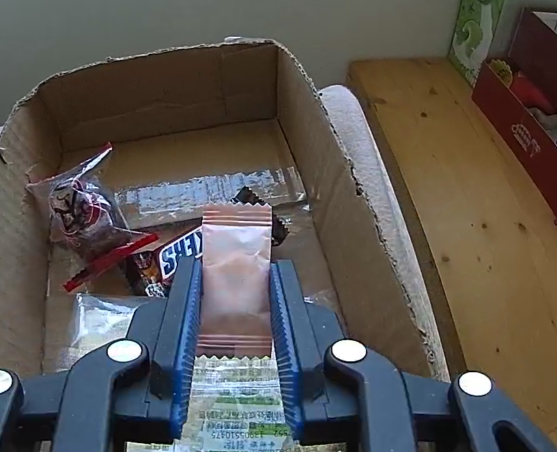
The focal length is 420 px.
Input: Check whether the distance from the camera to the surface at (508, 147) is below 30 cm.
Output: nope
